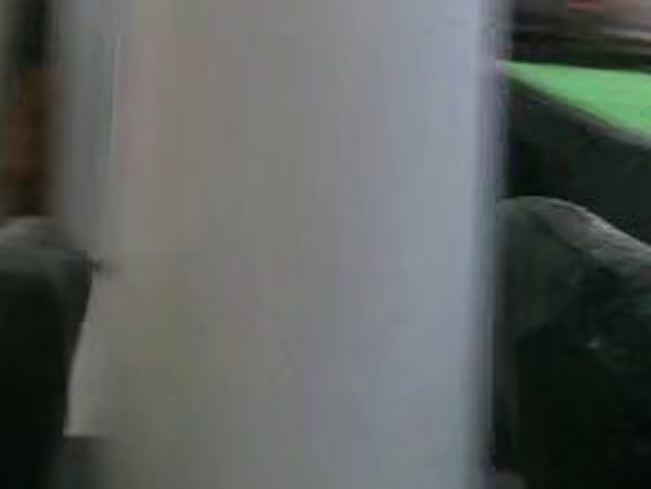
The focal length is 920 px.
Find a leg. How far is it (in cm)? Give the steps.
Position in the image: (298, 167)
Edge pixels: (126, 138), (493, 146)
Size in the image = √((493 − 126)² + (146 − 138)²) = 367 px
Real size ≈ 3.0 cm
Depth = focal length × real size ÷ size in the image = 920 × 3.0 ÷ 367 = 7.5 cm
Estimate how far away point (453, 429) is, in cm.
7.2
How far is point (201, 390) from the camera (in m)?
0.072
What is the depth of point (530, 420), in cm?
7.9
